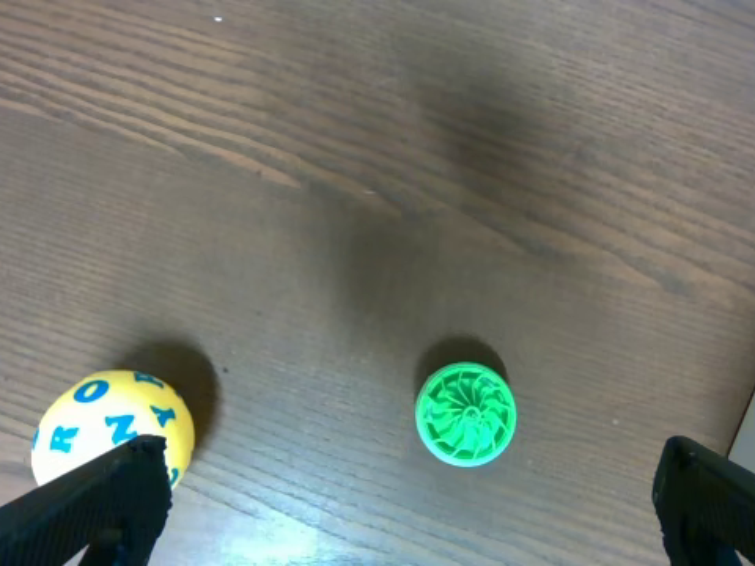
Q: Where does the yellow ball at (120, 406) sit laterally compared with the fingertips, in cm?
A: It's 12.2 centimetres to the left.
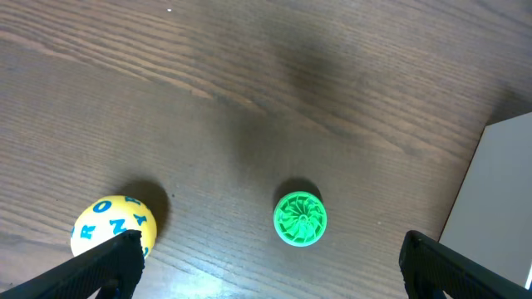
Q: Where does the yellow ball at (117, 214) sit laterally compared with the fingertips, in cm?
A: It's 12.2 centimetres to the left.
